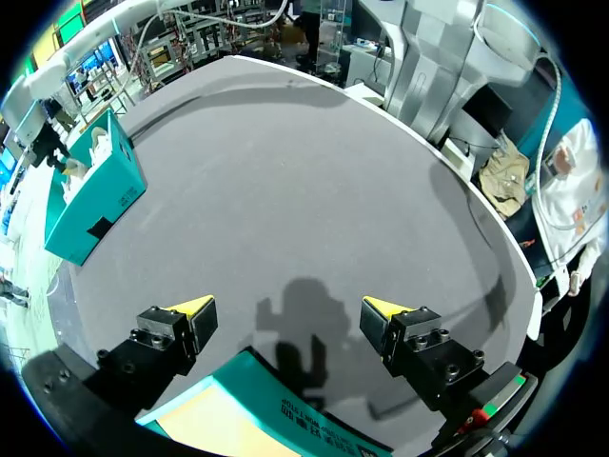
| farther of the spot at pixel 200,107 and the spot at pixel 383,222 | spot at pixel 200,107 |
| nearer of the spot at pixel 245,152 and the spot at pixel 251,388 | spot at pixel 251,388 |
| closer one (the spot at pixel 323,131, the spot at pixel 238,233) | spot at pixel 238,233 |
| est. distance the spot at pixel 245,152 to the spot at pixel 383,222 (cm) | 31.2 |
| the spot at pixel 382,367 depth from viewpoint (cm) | 24.3 |
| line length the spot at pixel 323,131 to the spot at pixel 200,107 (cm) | 39.9 |
